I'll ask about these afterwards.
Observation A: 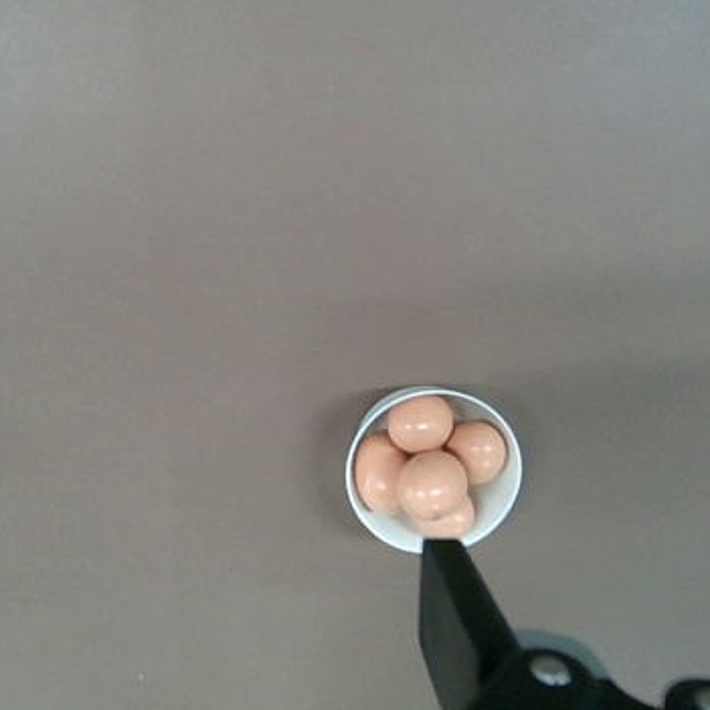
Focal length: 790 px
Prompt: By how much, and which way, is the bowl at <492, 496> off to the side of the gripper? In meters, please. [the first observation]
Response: The left/right gap between the gripper fingers and the bowl at <492, 496> measures 0.180 m to the right.

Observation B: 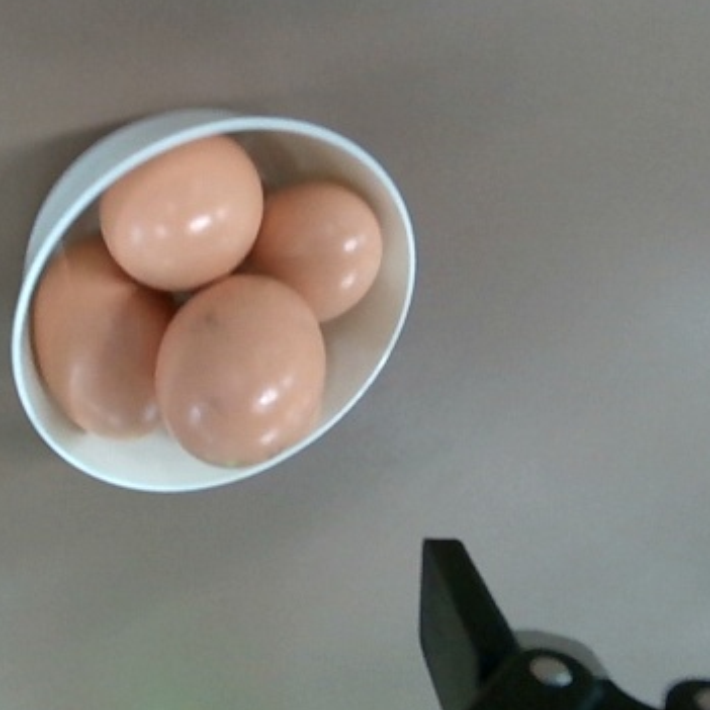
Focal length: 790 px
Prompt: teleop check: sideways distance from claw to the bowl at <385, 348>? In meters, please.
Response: The left/right gap between the gripper fingers and the bowl at <385, 348> measures 0.054 m to the right.

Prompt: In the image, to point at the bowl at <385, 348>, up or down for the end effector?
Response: In image space, the end effector points at the bowl at <385, 348> after moving up.

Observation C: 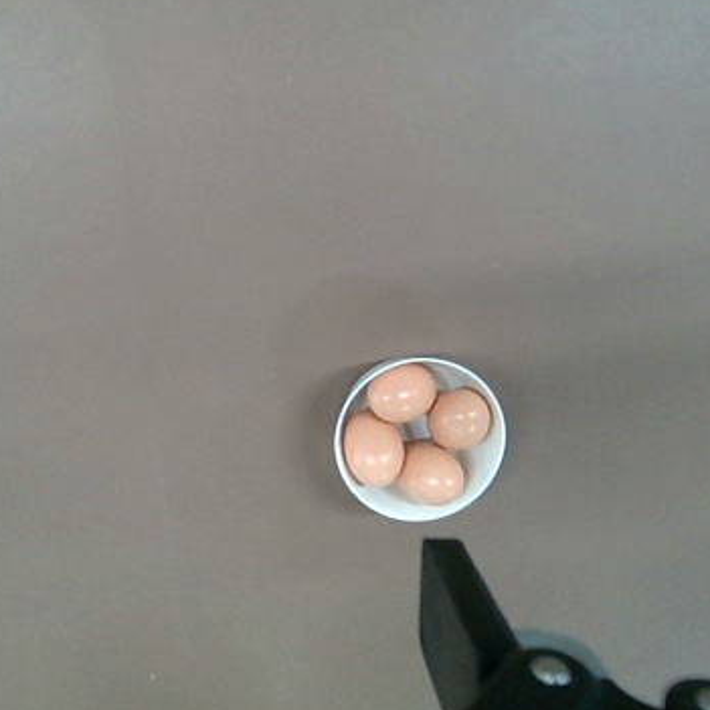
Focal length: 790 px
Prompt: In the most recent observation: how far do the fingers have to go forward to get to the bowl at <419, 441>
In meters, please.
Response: The gripper's remaining advance to be level with the bowl at <419, 441> is 0.376 m.

